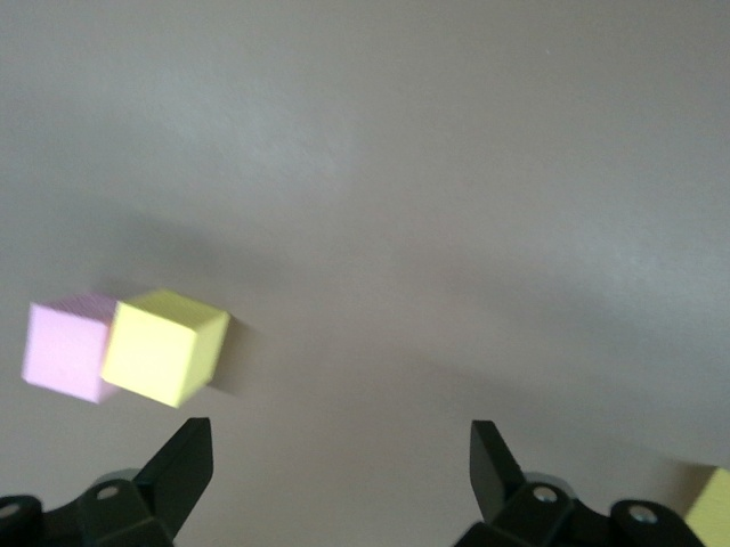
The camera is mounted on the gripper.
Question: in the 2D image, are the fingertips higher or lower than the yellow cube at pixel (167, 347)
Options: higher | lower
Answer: lower

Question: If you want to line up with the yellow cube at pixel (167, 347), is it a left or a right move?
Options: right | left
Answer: left

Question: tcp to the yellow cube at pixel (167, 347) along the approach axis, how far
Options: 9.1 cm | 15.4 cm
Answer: 15.4 cm

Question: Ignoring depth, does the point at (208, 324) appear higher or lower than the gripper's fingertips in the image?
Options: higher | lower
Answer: higher

